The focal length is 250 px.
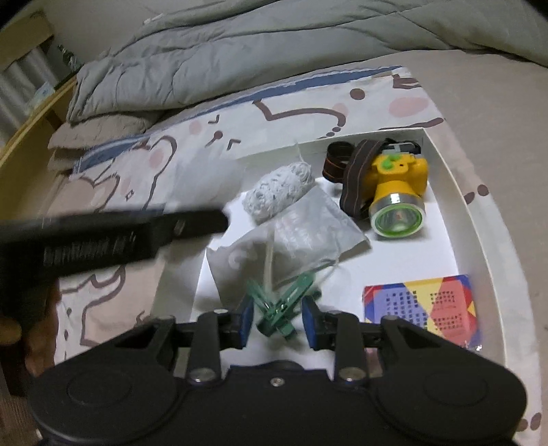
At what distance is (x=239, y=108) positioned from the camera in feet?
1.370

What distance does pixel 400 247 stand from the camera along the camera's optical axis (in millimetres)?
212

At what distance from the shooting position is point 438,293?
162 millimetres

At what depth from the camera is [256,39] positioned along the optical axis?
0.487 m

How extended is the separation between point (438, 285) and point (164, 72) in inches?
30.31

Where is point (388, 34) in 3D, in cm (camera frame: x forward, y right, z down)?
(40.8, 25.4, -47.2)

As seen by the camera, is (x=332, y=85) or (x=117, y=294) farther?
(x=332, y=85)

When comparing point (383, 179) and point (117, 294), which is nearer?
point (383, 179)

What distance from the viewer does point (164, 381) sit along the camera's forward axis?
0.050 m

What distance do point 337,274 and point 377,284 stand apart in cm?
3.6

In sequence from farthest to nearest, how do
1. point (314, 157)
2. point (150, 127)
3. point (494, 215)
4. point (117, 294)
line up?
point (150, 127)
point (117, 294)
point (314, 157)
point (494, 215)

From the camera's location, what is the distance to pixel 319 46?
0.457m

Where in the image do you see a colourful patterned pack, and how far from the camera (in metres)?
(421, 305), 0.162 metres

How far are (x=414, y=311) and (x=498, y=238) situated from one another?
100 mm

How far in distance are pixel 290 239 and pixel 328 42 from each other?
1.661ft

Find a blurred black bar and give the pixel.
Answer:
(103,237)

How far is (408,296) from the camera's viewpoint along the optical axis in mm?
169

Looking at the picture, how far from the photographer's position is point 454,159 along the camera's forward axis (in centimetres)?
21.8

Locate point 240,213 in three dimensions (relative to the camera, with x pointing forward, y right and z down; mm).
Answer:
(303, -46, -30)

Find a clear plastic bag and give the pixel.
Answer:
[291, 240]

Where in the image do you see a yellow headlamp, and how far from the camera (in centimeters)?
[397,192], 19.0 centimeters

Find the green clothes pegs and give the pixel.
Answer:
(277, 316)
